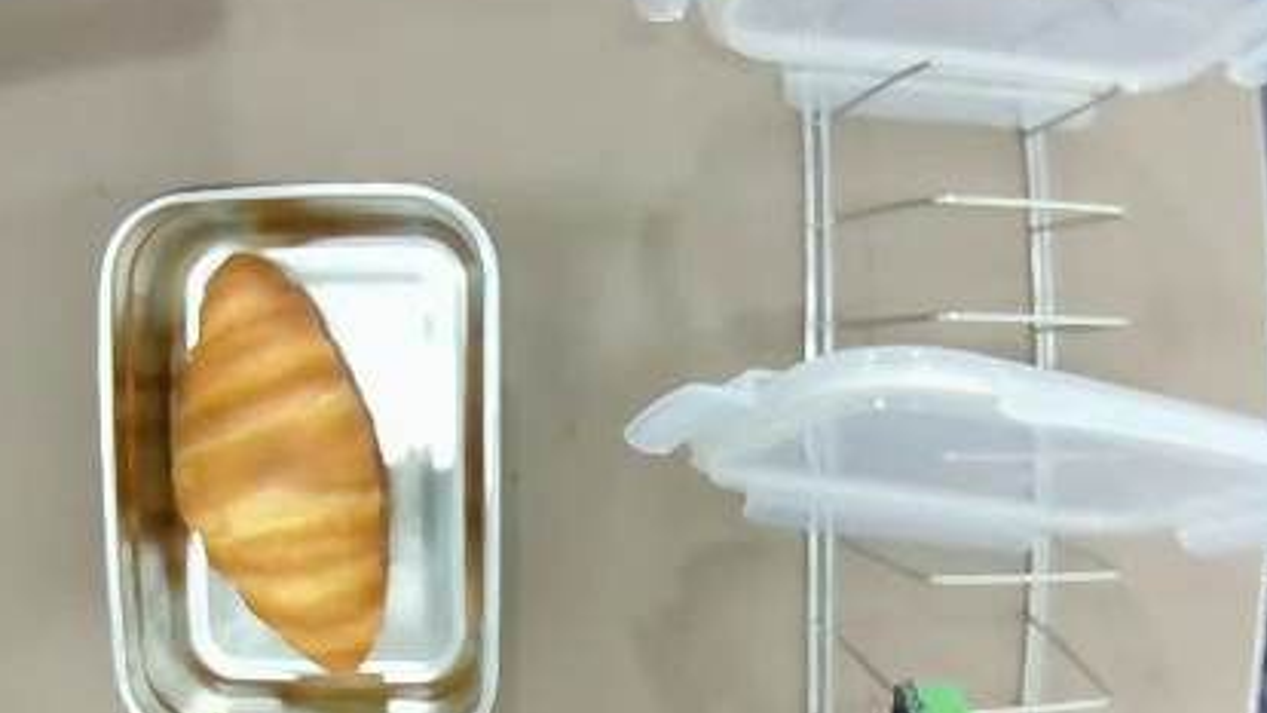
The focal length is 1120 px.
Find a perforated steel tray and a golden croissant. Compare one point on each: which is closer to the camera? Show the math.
Perforated steel tray: at (399, 261), depth: about 38.9 cm
Golden croissant: at (276, 451), depth: about 34.9 cm
Comparison: 34.9 < 38.9
Closer to the camera: golden croissant
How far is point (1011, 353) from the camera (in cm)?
40.1
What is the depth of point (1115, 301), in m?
0.399
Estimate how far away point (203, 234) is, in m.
0.370
